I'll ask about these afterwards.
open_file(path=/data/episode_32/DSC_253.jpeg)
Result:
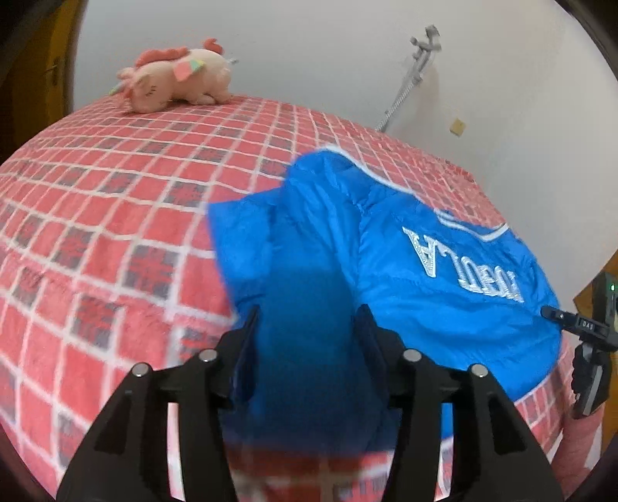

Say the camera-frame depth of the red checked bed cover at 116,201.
About 179mm

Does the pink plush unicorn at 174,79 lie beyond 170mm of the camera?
Yep

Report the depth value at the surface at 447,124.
About 1006mm

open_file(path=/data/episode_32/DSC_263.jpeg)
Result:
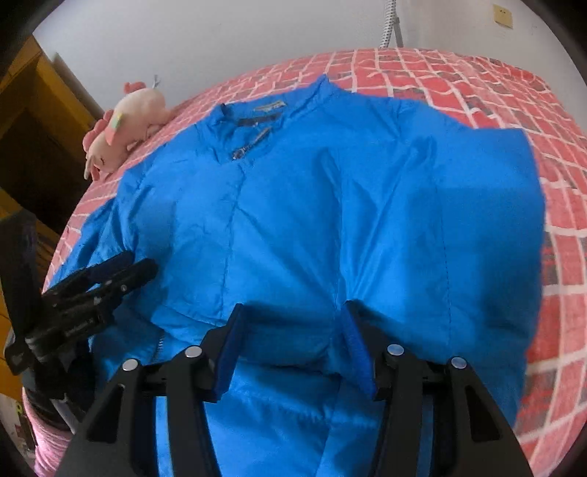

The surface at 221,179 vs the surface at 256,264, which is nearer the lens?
The surface at 256,264

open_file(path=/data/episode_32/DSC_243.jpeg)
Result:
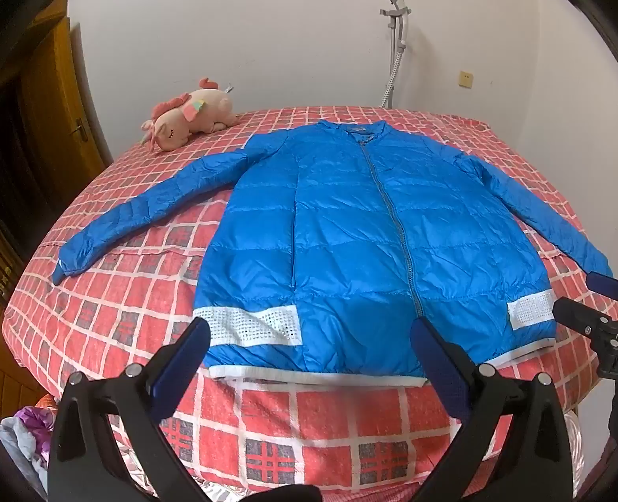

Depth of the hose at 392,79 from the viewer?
About 816mm

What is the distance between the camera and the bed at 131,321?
About 226mm

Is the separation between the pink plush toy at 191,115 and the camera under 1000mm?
Yep

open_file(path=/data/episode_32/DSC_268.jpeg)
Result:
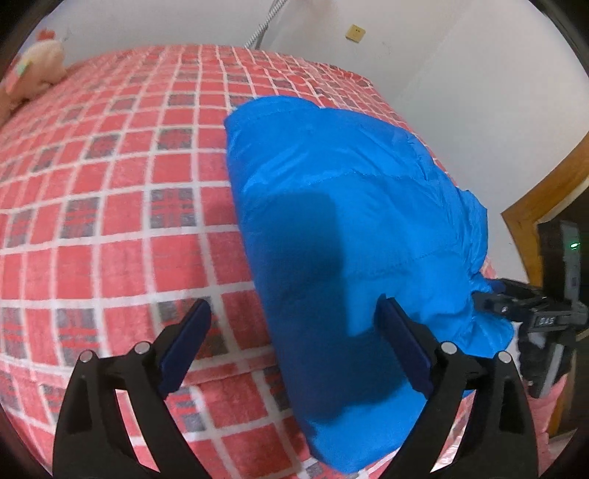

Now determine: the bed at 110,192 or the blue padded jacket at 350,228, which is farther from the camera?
The bed

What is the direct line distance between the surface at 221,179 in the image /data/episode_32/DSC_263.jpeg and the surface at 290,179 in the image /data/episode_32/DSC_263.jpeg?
About 65mm

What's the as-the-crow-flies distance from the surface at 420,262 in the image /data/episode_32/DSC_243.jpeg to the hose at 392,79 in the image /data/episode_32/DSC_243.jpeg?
About 977mm

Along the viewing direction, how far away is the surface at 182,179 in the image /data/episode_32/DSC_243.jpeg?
About 397mm

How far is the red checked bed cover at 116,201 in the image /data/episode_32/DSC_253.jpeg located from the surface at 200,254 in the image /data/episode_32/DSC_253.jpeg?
About 124mm

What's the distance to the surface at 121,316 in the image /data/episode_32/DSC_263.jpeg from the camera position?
About 143mm

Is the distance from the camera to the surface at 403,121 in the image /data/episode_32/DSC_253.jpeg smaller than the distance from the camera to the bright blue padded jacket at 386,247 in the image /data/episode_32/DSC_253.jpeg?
Nope

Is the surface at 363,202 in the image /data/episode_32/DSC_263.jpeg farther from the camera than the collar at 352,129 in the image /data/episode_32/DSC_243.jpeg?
Nope

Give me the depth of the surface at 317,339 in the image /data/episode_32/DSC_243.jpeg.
About 190mm

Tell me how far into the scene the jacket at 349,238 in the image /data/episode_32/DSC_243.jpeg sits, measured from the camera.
About 268mm

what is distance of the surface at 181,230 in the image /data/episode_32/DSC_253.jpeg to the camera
About 184mm

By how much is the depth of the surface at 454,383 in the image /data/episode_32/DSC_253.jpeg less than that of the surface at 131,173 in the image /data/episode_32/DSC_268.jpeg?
106mm

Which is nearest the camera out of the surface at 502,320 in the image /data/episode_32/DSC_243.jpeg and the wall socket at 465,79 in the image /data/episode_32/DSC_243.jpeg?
The surface at 502,320 in the image /data/episode_32/DSC_243.jpeg

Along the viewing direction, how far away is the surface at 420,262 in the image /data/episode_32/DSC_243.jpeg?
About 247mm

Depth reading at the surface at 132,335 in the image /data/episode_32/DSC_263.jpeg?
About 134mm

